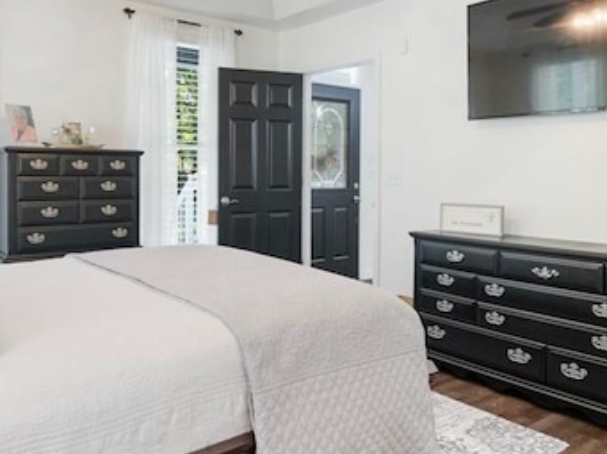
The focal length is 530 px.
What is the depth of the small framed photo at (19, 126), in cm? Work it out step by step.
Edges: (17, 104), (25, 144)
Real size ≈ 29.3 cm
Size in pixels = √((25 - 17)² + (144 - 104)²) = 41 px
Depth = focal length · real size / size in pixels = 530 · 29.3 / 41 = 378.8 cm
